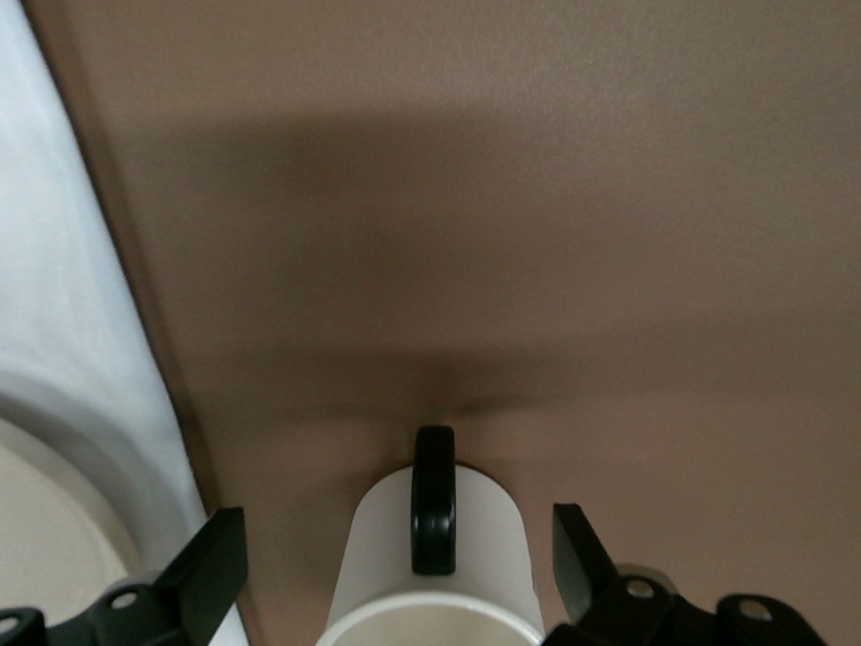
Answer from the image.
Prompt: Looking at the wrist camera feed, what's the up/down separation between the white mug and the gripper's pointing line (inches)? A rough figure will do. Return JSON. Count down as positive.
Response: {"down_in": 1}

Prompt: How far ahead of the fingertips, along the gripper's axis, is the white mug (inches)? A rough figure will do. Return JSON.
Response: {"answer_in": 1}

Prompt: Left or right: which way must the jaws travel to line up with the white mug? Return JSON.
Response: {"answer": "right"}

